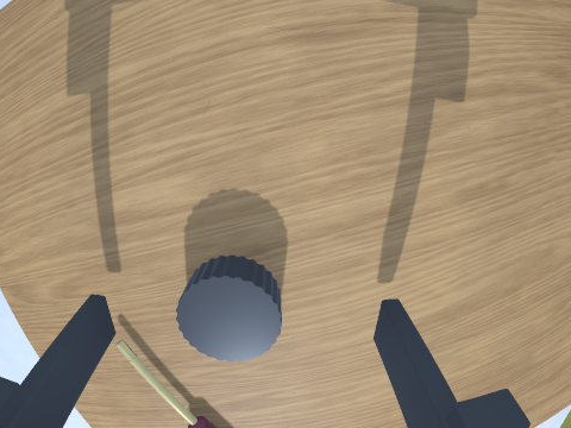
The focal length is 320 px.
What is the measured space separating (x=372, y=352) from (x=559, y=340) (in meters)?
0.147

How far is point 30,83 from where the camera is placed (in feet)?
0.309

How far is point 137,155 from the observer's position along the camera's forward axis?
0.106m

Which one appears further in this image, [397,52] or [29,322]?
[29,322]

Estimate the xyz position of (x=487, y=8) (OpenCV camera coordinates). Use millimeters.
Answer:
(85, -84, 94)

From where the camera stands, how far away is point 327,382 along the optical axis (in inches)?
5.45

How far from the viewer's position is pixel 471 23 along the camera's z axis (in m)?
0.096

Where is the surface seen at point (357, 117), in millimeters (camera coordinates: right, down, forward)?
(25, -34, 106)

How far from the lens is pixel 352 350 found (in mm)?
133

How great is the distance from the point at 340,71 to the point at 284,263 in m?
0.073

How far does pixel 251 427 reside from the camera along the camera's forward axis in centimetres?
14.7

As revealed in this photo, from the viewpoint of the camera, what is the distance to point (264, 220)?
0.115 meters

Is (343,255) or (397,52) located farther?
(343,255)

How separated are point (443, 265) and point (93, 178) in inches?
5.80

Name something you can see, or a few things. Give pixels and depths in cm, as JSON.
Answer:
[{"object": "cap", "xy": [231, 309], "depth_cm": 10.5}]

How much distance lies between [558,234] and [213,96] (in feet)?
0.579

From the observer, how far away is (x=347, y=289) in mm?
124
